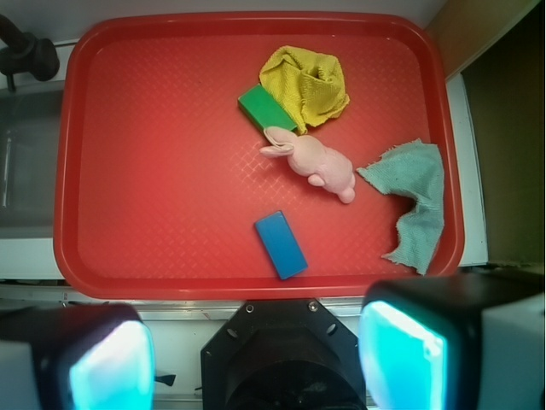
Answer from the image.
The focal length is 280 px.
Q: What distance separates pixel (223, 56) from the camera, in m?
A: about 0.300 m
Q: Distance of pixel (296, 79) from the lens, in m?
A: about 0.271 m
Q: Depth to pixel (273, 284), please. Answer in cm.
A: about 27.1 cm
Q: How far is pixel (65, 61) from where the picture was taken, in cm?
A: about 31.3 cm
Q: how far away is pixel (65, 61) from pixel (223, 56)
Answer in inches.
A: about 7.6 in
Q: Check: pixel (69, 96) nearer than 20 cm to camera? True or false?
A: false
